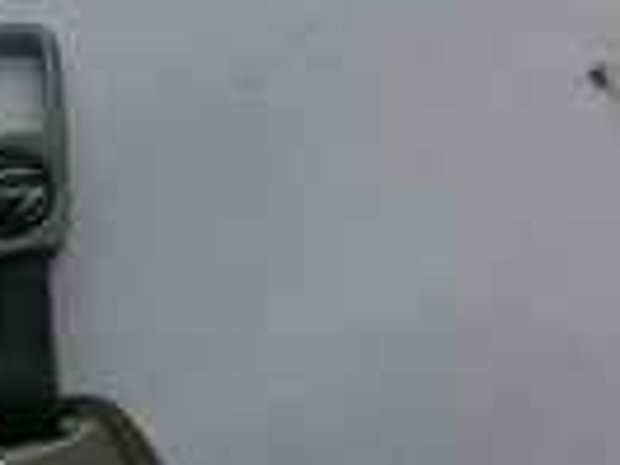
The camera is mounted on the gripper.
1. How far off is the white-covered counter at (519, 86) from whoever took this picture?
The camera is separated from the white-covered counter at (519, 86) by 18.6cm.
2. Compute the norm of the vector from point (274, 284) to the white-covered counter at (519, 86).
Point (274, 284) and the white-covered counter at (519, 86) are 5.6cm apart.
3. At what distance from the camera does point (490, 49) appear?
Point (490, 49) is at a depth of 18.9cm.
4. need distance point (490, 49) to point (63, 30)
The distance of point (490, 49) from point (63, 30) is about 7.4cm.
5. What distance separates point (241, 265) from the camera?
Point (241, 265) has a depth from the camera of 16.7cm.
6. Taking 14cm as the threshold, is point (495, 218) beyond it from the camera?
yes
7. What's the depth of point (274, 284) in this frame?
Seen from the camera, point (274, 284) lies at a depth of 16.7cm.
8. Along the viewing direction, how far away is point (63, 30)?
The distance between the lens and point (63, 30) is 17.8cm.
